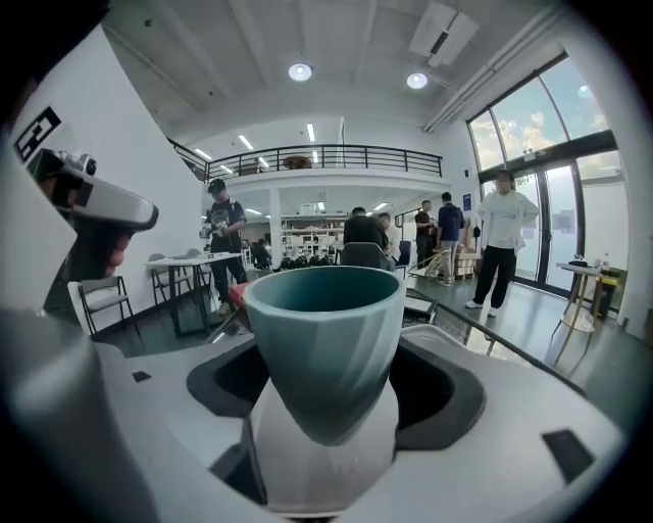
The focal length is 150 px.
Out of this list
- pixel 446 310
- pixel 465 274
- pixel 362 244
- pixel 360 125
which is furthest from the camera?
pixel 360 125

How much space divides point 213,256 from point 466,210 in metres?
5.21

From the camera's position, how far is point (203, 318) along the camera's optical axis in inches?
40.51

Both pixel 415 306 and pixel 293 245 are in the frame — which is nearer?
pixel 415 306

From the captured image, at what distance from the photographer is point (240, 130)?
13.934ft

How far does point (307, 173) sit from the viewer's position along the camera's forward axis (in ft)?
11.84

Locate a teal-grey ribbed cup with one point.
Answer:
[324, 336]

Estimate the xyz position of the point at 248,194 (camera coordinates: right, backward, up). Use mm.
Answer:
(-2349, -4046, 1936)

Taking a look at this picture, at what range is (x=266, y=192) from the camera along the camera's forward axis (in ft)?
13.37

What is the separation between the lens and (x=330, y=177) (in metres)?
3.71

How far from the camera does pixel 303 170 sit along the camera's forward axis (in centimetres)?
358.5

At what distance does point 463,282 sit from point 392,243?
184.7 cm

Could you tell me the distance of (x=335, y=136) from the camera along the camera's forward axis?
16.768 ft

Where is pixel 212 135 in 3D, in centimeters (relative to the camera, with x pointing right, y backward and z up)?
(-396.1, -365.8, 428.8)

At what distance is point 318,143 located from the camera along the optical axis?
5.59 m

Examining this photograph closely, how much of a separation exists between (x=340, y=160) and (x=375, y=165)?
3.486ft

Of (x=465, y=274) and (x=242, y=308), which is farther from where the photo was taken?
(x=465, y=274)

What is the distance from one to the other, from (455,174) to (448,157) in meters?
0.65
